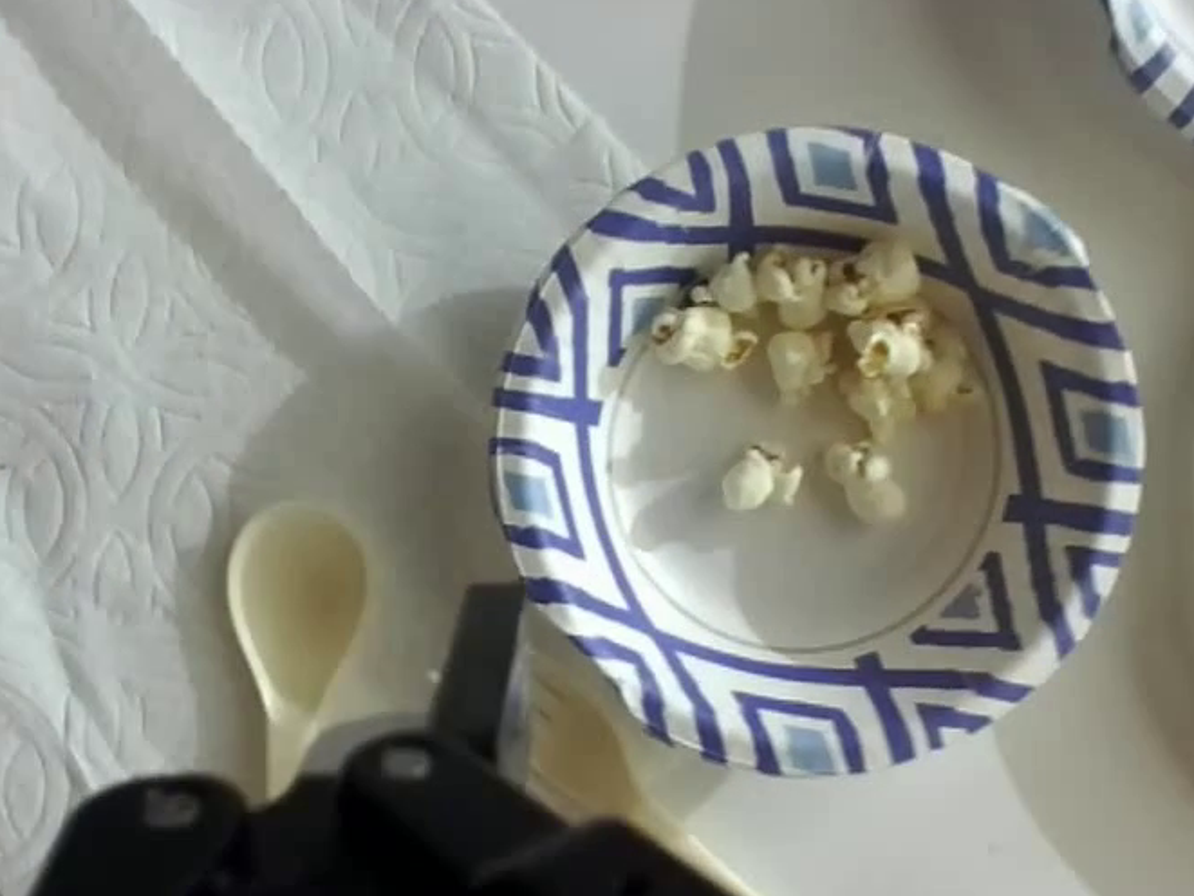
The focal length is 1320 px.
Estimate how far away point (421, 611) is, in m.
0.340
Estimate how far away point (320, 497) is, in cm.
33.9
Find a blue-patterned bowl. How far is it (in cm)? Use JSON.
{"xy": [815, 640], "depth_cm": 33.7}
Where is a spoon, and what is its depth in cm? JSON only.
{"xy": [302, 568], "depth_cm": 34.0}
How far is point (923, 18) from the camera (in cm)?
33.7
